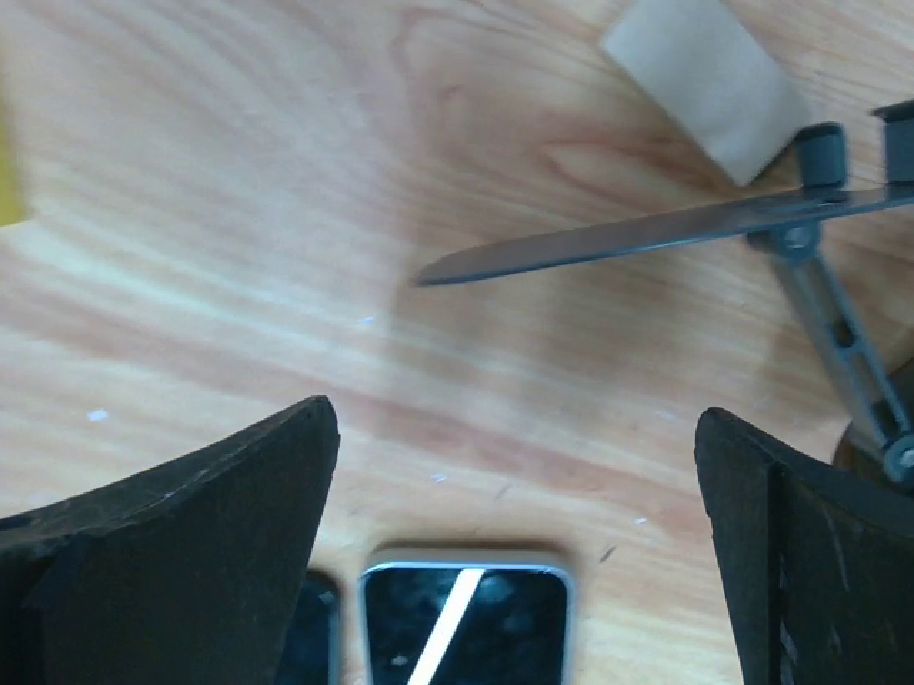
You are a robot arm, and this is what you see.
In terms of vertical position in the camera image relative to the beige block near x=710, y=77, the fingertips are further down.
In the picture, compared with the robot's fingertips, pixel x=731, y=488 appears lower.
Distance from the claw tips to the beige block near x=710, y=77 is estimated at 4 inches.
